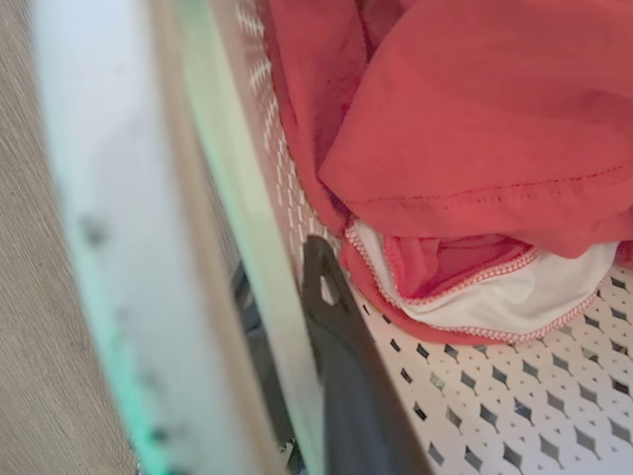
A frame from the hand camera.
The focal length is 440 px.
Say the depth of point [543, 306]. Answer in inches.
Somewhere near 6.8 inches.

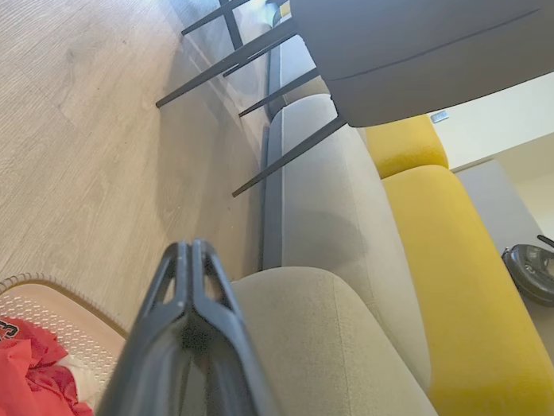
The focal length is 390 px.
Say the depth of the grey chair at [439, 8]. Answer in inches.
Somewhere near 33.6 inches.

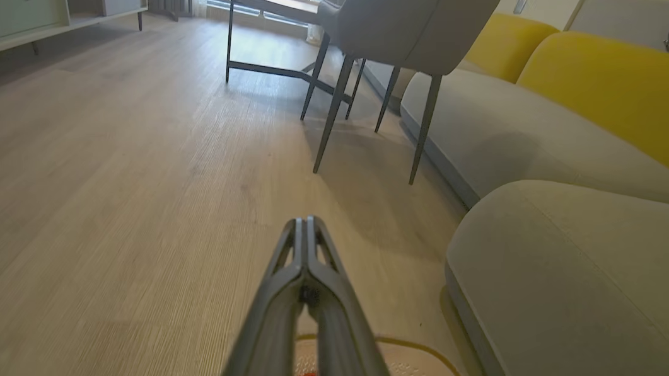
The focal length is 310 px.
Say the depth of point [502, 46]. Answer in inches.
Somewhere near 76.6 inches.

